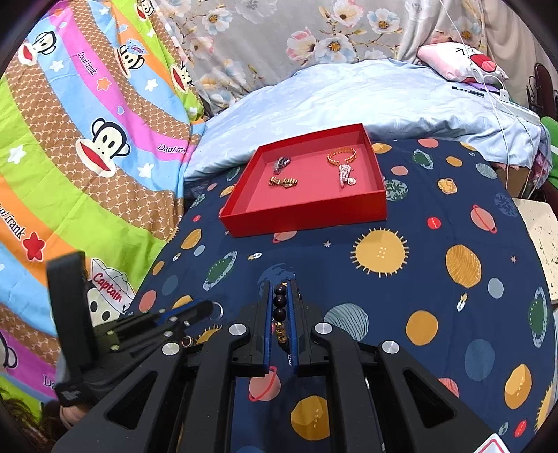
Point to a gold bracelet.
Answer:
(342, 155)

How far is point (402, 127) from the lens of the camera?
1.241ft

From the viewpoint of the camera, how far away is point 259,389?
7.15 inches

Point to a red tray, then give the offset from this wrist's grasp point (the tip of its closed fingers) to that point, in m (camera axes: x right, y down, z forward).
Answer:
(307, 213), offset (0.035, -0.065, 0.152)

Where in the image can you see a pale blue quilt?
[366,101]

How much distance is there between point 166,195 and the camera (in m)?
0.537

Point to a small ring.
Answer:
[187,342]

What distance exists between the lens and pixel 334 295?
0.743 ft

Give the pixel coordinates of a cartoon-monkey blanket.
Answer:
(87, 139)

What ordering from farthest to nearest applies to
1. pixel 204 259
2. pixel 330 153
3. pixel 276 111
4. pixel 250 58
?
1. pixel 250 58
2. pixel 276 111
3. pixel 330 153
4. pixel 204 259

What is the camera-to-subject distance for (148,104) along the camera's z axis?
0.653 meters

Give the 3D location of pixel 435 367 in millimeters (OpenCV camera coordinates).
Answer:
(142, 122, 130)

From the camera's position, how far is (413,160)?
322 millimetres

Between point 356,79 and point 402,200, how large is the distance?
0.780 m

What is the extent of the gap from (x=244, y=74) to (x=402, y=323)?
4.331ft

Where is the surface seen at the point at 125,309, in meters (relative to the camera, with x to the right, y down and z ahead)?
(-0.352, 0.169, 0.376)

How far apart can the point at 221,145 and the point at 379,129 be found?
44.7cm

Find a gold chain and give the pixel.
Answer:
[283, 182]

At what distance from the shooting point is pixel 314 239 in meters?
0.289

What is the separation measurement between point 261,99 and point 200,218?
2.652 feet

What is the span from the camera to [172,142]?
2.198ft

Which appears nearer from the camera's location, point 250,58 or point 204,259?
point 204,259
